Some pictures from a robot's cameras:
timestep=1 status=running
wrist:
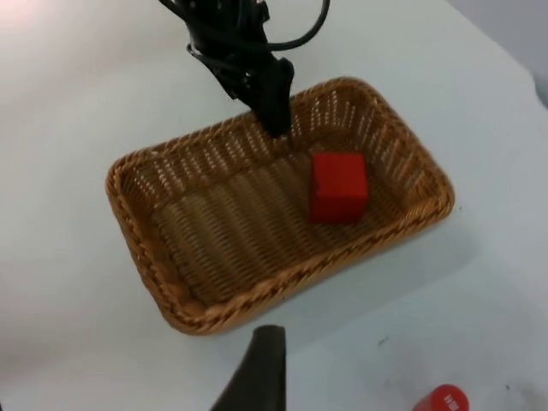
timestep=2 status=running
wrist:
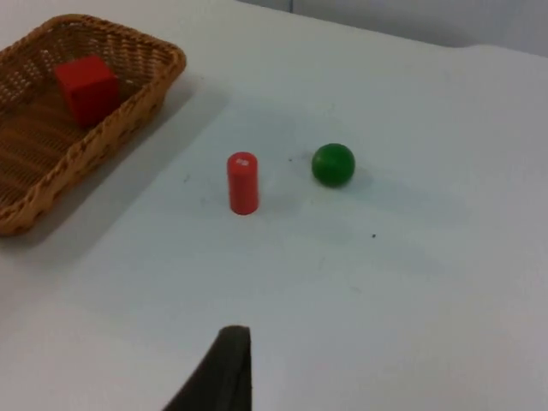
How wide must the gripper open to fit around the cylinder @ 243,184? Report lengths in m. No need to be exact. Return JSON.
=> {"estimate_m": 0.03}
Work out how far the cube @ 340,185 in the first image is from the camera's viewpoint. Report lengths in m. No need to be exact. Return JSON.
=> {"estimate_m": 0.49}
